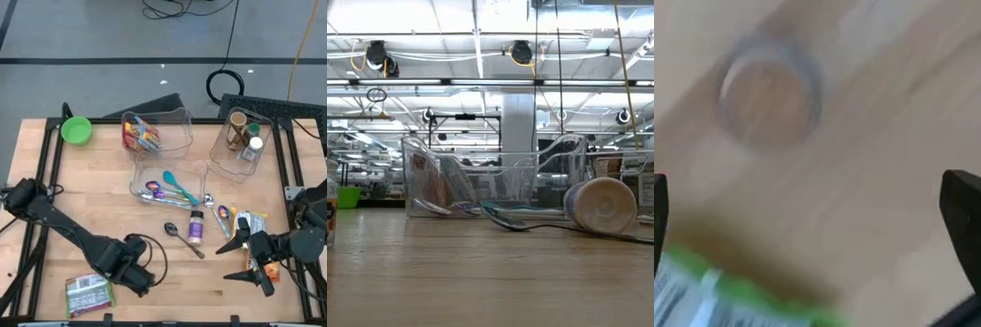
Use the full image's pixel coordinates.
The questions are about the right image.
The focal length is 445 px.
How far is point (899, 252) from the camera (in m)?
0.229
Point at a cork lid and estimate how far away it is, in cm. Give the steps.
Position in the image: (768, 109)
Endpoints: (760, 146), (782, 40)
Size in pixels = √((782 - 760)² + (146 - 40)²) = 108 px
Actual size ≈ 5.2 cm
Distance = focal length × actual size / size in pixels = 445 × 5.2 / 108 = 21.4 cm
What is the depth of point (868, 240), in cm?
22.8
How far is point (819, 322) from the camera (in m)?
0.230
